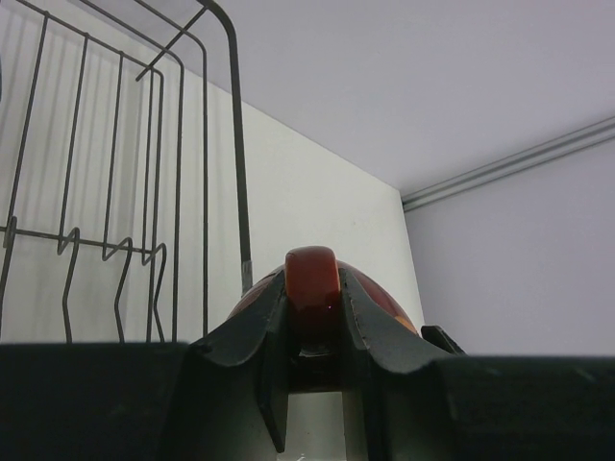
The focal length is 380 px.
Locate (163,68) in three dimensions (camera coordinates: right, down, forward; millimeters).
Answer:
(-166, -181, 415)

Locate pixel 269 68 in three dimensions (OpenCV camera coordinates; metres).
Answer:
(-0.052, -0.197, 0.454)

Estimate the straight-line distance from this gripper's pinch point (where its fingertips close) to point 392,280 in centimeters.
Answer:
55.5

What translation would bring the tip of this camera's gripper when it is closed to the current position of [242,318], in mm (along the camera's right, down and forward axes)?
(-19, 3, -54)

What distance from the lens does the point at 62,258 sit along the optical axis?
0.282 metres

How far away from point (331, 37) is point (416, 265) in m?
0.548

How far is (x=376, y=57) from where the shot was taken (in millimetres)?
452

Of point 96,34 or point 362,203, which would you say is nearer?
point 96,34

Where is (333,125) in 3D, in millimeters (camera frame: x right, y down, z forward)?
(33, -162, 576)

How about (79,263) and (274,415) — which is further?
(79,263)

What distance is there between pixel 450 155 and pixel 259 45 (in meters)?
0.427

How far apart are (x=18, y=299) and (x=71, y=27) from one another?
24.6 cm

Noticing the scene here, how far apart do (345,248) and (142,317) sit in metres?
0.341

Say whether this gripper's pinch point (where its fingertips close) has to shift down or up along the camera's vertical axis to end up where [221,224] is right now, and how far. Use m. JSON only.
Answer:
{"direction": "up", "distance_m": 0.027}

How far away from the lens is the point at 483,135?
648 mm

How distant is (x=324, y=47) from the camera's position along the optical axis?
0.432 meters

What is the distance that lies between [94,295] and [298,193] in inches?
12.10

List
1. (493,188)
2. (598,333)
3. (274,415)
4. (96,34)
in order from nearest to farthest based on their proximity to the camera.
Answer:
(274,415) → (96,34) → (598,333) → (493,188)

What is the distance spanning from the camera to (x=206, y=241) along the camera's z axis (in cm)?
36.3

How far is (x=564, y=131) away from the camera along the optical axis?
658 millimetres

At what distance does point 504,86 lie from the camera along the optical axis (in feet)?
1.727

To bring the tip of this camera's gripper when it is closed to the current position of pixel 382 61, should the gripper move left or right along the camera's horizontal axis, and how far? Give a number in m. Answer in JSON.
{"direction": "right", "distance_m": 0.086}

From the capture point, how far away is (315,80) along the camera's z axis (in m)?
0.480

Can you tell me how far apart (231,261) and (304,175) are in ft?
0.683

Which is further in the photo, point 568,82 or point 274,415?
point 568,82

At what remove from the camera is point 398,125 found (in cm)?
59.1

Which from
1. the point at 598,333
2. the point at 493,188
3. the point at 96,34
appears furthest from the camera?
the point at 493,188
